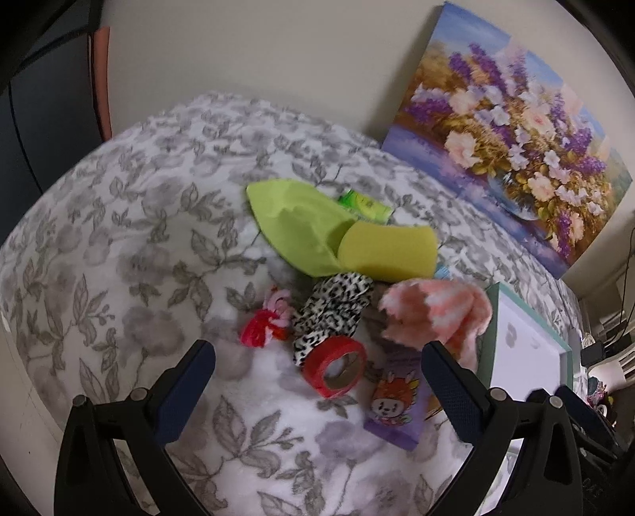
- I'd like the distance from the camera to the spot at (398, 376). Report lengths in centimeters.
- 18.6cm.
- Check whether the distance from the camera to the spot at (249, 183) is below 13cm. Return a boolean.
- False
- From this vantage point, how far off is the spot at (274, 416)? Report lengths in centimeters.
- 17.5cm.
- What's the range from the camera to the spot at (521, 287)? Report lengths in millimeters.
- 345mm.
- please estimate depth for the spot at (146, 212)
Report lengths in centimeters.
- 25.0cm.
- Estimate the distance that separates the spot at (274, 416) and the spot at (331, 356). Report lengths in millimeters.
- 74mm.
